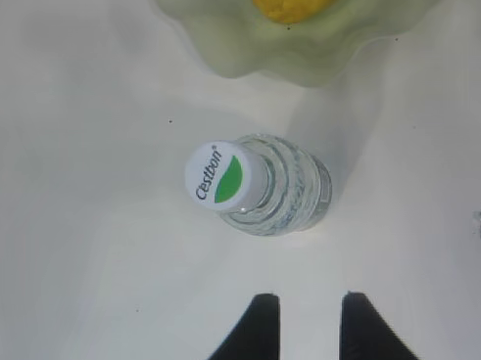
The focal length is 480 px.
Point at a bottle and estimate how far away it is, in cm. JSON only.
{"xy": [265, 186], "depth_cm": 22.1}
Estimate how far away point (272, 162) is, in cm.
23.2
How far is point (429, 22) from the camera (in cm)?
36.3
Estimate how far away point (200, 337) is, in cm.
39.9
